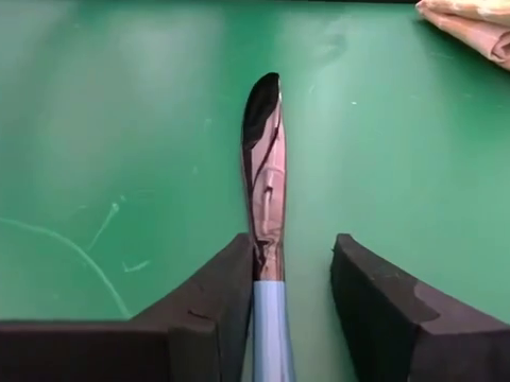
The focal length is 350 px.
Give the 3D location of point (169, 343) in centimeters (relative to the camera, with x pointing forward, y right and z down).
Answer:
(3.5, -0.9, 1.5)

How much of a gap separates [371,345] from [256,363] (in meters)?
0.031

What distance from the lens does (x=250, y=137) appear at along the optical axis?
0.391ft

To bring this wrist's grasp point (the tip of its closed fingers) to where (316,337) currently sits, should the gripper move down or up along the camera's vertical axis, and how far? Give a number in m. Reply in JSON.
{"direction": "down", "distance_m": 0.021}

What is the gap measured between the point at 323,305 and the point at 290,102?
8.1 cm

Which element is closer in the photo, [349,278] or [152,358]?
[152,358]

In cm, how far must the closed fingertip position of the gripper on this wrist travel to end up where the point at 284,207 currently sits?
1.4

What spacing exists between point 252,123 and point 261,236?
42 mm

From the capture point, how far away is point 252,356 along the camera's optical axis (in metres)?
0.091

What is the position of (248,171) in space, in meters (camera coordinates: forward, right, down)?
(0.114, -0.002, -0.006)

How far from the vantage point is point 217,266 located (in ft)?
0.266

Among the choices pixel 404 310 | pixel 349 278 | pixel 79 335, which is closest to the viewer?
pixel 79 335

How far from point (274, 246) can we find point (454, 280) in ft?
0.178

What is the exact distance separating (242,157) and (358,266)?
5.5 cm

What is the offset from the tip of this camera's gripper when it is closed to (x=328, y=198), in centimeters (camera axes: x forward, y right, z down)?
(0.9, 1.4, -1.7)

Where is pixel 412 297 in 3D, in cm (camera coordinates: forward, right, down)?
(6.8, 3.1, 2.1)

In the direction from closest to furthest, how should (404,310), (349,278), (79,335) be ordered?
(79,335), (404,310), (349,278)

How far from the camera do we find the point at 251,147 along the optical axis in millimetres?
117

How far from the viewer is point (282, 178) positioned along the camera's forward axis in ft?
0.366

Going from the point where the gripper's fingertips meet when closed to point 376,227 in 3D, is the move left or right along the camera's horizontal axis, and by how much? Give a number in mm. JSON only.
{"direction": "right", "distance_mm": 28}

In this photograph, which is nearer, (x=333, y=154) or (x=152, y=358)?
(x=152, y=358)

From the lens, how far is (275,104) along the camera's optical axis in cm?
12.4

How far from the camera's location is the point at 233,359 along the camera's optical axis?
7.5 cm

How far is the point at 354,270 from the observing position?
85mm

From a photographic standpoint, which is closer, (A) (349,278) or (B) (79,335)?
(B) (79,335)

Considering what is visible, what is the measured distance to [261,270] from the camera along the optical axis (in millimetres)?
97
